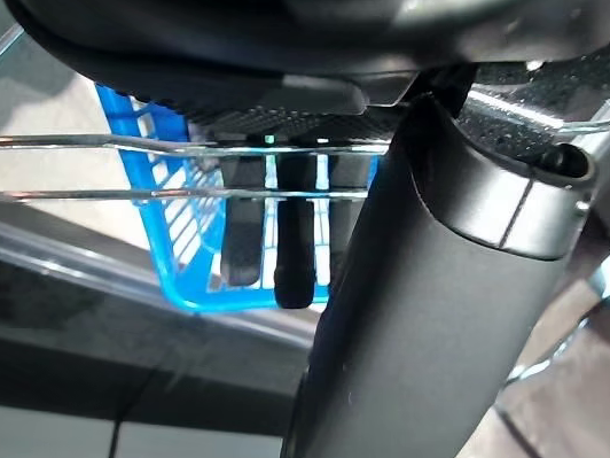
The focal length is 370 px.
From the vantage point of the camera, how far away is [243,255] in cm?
17.7

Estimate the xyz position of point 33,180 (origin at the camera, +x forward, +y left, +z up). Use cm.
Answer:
(63.0, 42.4, 7.5)

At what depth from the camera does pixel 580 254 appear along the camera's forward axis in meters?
0.936

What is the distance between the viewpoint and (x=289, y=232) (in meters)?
0.177

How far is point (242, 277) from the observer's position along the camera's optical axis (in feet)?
0.589

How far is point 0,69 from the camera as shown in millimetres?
552

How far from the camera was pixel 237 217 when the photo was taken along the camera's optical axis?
17.5 centimetres

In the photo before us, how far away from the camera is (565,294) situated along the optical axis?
0.930 m

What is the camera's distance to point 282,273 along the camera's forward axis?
175 millimetres

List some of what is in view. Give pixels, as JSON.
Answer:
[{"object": "blue wall", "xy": [187, 272]}]
